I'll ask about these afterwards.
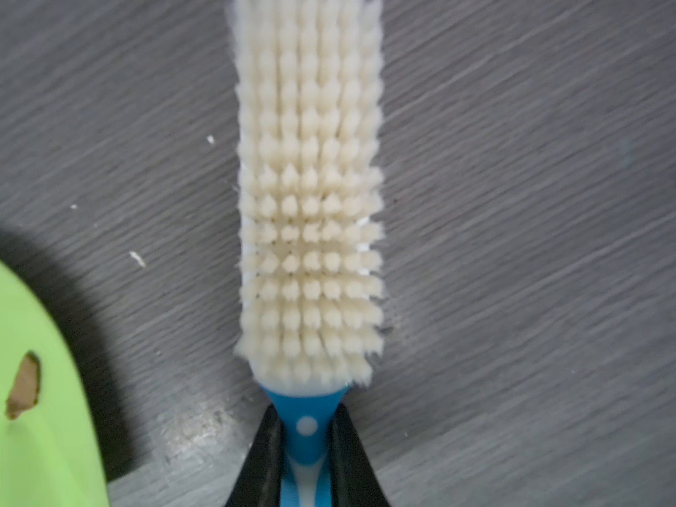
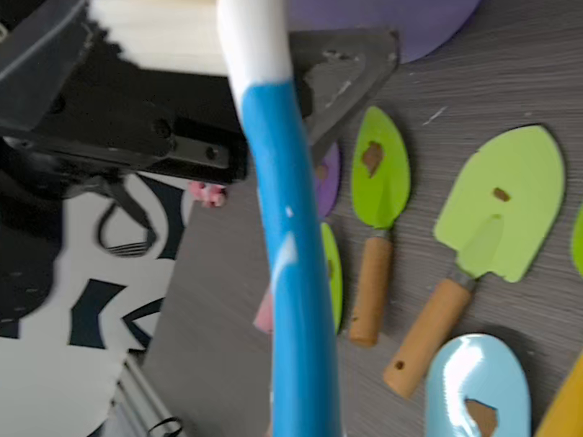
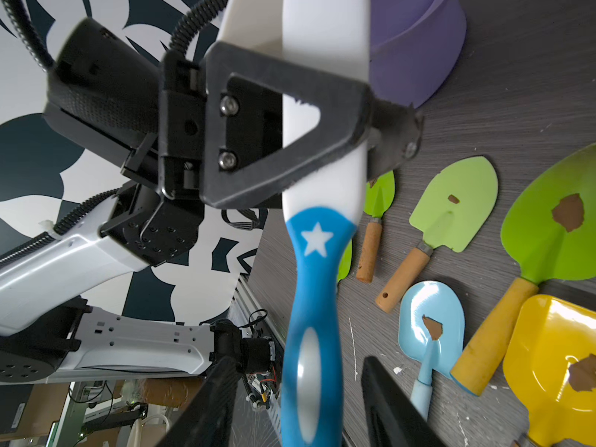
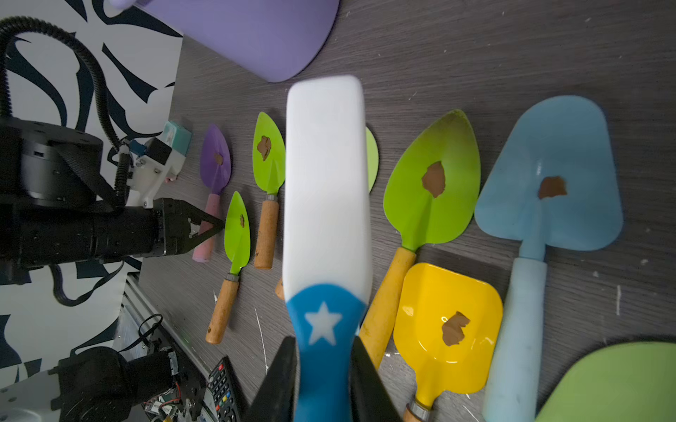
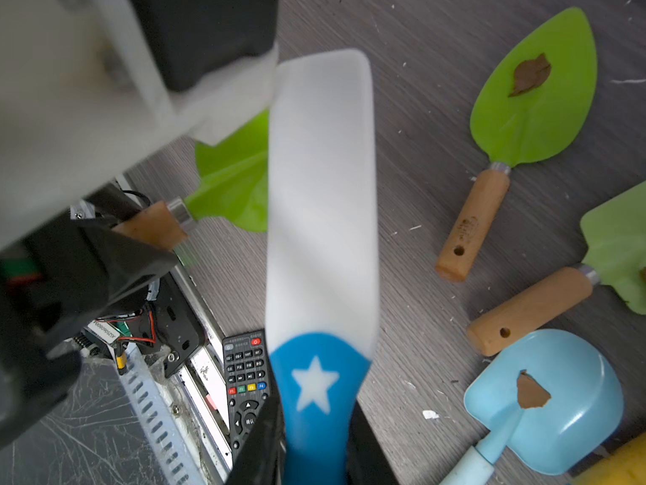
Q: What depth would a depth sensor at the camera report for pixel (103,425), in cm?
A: 30.0 centimetres
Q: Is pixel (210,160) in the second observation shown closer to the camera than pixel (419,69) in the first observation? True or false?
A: false
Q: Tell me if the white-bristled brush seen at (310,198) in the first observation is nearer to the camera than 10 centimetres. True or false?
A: true
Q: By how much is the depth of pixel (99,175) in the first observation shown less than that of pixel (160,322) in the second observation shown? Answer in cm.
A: 67.7 centimetres
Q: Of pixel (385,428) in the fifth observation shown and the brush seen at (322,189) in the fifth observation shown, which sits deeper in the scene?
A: pixel (385,428) in the fifth observation shown
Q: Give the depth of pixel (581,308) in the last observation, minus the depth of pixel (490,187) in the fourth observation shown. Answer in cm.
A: 3.0 centimetres
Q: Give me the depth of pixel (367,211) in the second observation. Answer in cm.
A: 43.5 centimetres
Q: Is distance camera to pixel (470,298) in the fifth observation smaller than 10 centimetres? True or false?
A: false
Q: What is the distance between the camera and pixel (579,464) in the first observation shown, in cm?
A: 10.6 centimetres
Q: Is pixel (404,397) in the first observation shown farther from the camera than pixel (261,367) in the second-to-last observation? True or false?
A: false
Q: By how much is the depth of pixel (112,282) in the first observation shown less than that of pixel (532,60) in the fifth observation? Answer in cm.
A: 13.5 centimetres
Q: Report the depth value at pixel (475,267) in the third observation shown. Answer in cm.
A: 25.3 centimetres
